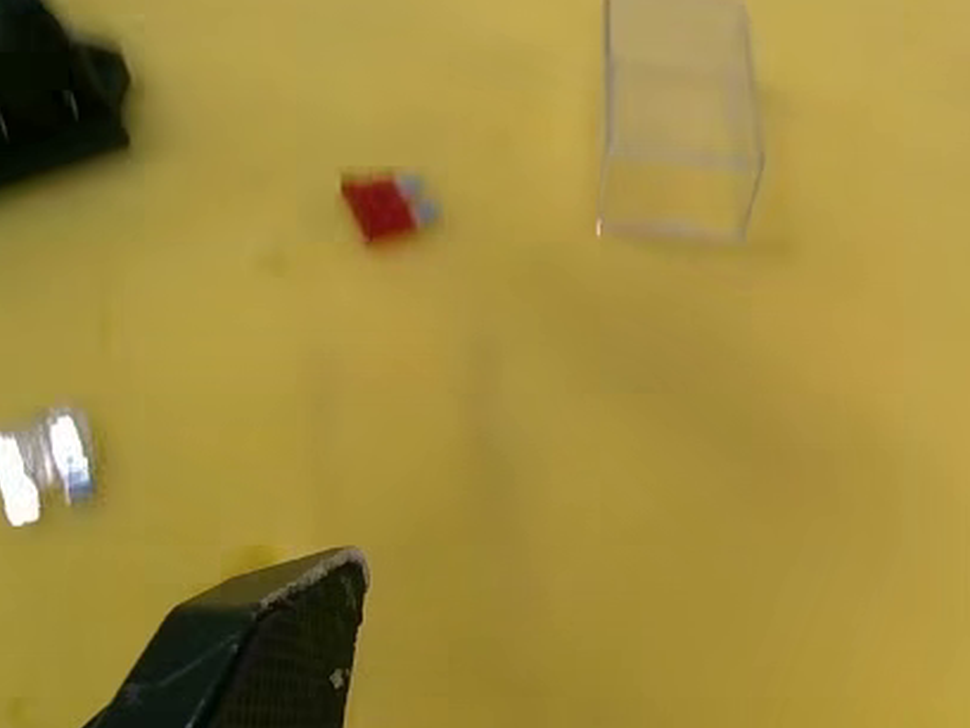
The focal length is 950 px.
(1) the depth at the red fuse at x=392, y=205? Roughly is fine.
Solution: approximately 9 in
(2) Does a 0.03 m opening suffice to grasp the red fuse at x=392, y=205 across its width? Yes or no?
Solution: yes
